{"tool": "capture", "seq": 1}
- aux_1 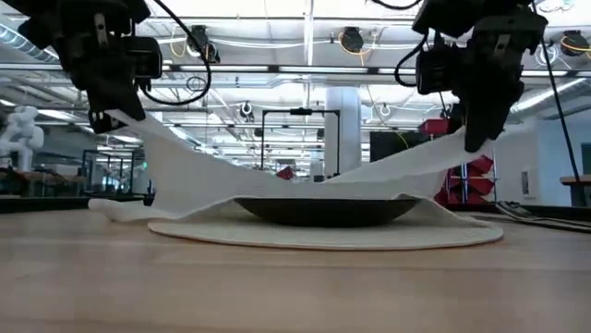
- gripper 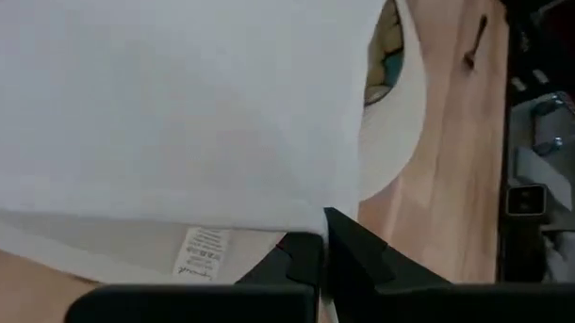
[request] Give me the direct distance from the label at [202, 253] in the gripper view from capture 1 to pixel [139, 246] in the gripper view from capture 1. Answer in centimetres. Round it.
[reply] 4 centimetres
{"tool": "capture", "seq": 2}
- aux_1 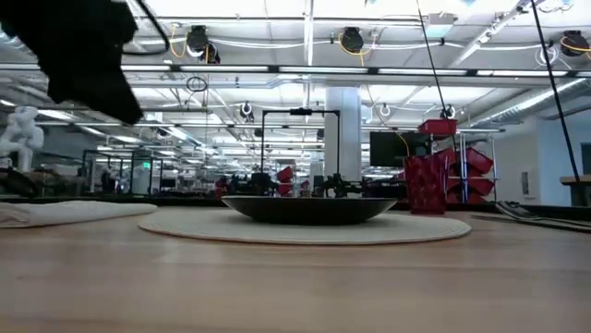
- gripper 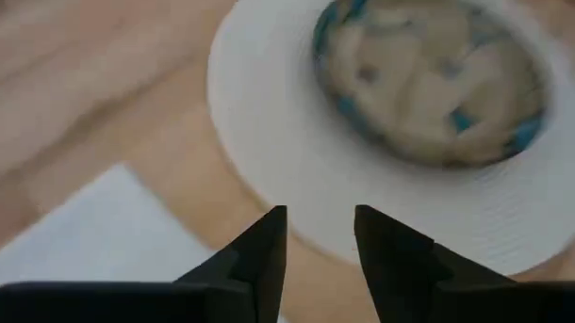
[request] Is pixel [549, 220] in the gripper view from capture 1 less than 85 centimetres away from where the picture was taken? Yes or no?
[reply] yes
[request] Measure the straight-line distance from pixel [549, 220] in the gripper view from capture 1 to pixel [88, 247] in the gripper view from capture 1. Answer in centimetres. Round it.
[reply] 48 centimetres
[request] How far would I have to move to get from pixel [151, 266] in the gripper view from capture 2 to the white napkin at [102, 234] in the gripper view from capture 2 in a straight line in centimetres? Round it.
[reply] 4 centimetres
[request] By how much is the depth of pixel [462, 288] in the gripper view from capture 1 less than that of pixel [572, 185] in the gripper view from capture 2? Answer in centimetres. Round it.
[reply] 24 centimetres
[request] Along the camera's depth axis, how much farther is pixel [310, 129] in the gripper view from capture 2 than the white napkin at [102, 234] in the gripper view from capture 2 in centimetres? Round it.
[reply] 5 centimetres
